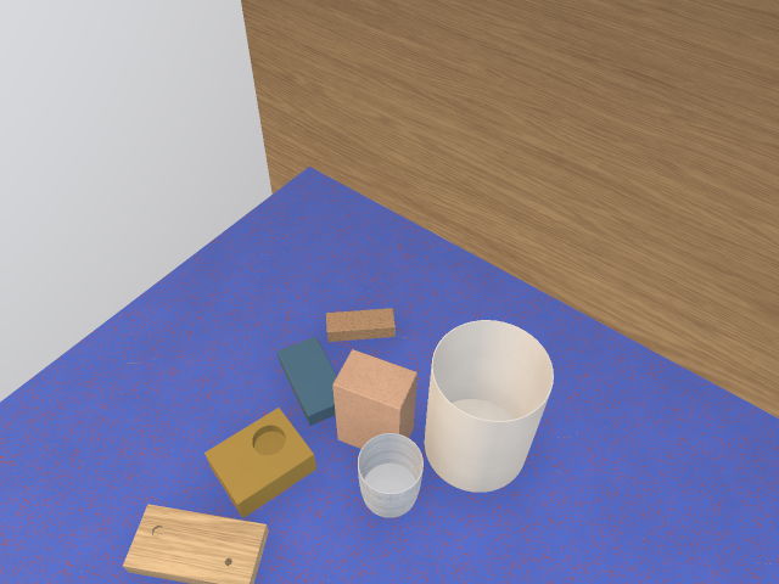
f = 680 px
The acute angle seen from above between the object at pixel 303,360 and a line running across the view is 64 degrees.
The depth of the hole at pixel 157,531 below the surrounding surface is 0.5 centimeters.
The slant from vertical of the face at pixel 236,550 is 90 degrees.
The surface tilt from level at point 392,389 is 0 degrees.
